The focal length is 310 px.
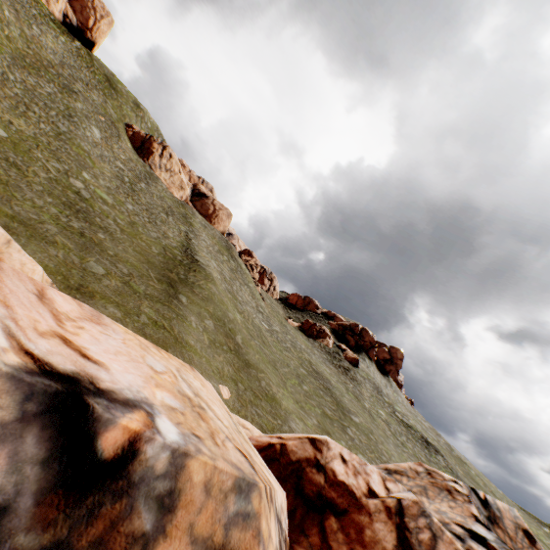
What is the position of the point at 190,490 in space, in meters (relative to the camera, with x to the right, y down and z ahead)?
(-0.85, 2.16, 3.00)

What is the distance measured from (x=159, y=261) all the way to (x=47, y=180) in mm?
9932

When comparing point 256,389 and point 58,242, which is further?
point 256,389

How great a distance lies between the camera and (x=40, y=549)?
207 cm

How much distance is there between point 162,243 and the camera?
31521mm

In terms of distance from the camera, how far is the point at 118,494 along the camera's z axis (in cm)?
252

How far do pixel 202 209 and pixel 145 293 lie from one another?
42629 millimetres

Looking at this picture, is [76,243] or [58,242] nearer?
[58,242]

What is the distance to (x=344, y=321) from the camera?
65.8 m

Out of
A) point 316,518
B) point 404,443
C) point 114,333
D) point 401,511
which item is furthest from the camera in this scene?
point 404,443

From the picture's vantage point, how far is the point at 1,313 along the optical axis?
8.78 ft

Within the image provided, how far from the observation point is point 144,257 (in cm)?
2509

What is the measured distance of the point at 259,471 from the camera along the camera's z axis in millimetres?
4421

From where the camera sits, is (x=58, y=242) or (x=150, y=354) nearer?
(x=150, y=354)

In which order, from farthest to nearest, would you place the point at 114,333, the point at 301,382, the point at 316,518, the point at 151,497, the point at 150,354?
the point at 301,382 → the point at 316,518 → the point at 150,354 → the point at 114,333 → the point at 151,497

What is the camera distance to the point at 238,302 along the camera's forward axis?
3554 cm

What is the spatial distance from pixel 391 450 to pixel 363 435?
16.3 feet

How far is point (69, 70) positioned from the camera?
4924 cm

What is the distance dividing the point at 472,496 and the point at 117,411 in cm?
1589

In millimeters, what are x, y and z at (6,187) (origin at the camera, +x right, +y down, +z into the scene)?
(-16330, -5272, 18753)

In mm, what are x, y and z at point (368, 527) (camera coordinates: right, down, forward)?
(2715, 7372, 8882)

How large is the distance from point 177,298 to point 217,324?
12.9ft

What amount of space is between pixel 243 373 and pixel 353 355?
35.8 m
